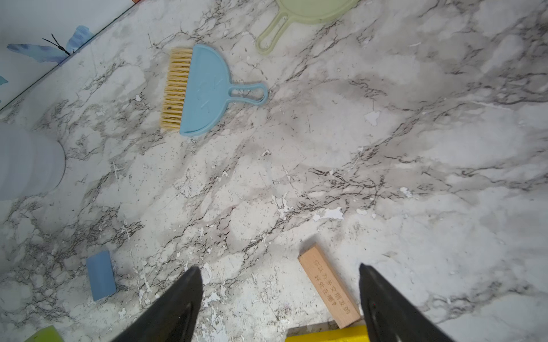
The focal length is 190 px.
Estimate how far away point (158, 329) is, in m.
0.065
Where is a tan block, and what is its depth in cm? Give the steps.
Location: (329, 286)
Endpoints: (318, 292), (340, 278)
Size in pixels = √((340 - 318)² + (292 - 278)²) = 26 px
Actual size ≈ 2.7 cm
Distance = focal length · actual size / size in pixels = 190 · 2.7 / 26 = 19.7 cm
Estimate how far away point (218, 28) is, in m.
0.273
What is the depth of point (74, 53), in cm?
36.9
